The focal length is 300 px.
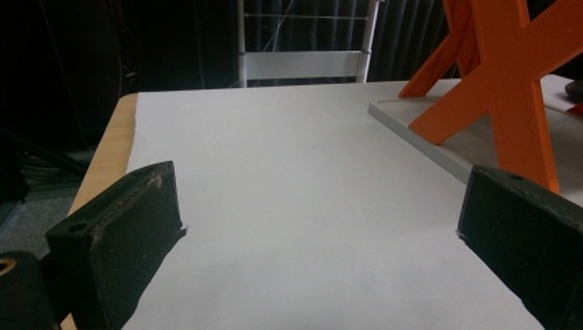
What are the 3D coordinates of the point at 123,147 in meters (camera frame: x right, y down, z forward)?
(-0.167, -0.017, 0.294)

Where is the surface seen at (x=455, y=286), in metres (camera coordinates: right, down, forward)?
(0.085, 0.063, 0.153)

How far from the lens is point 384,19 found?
1.98m

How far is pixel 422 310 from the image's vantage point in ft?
0.46

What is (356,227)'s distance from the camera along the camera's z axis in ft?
0.62

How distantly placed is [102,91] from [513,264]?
1600mm

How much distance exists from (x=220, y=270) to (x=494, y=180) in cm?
12.9

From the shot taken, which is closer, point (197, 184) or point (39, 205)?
point (197, 184)

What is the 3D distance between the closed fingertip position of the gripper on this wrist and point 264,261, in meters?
0.07

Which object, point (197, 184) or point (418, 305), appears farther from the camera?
point (197, 184)

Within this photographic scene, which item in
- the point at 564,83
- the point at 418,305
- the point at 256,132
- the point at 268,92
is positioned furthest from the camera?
the point at 564,83

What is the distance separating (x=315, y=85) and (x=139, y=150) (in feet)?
0.87

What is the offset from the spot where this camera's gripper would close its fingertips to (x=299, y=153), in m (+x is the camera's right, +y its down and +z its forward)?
(-0.003, -0.018, 0.151)

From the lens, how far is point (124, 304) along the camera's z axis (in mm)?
65

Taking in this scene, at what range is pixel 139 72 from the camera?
5.241 feet

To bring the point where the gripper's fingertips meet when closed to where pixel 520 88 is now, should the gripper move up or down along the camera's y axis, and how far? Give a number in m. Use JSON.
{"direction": "up", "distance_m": 0.056}

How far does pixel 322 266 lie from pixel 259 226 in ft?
0.15

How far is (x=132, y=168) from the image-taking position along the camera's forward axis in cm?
23.5

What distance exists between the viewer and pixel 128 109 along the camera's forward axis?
0.37m

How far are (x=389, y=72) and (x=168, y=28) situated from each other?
1.48 meters

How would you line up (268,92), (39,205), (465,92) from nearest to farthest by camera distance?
(465,92), (268,92), (39,205)

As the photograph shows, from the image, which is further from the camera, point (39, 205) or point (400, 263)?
point (39, 205)

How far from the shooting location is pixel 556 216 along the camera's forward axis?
6.5 centimetres

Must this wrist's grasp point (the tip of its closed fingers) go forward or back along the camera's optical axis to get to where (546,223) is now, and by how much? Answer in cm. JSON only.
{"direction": "back", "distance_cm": 4.6}

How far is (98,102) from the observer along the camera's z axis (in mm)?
1356

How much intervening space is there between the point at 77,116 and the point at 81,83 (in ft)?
0.51

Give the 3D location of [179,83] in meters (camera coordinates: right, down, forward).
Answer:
(-0.645, -0.473, 1.712)
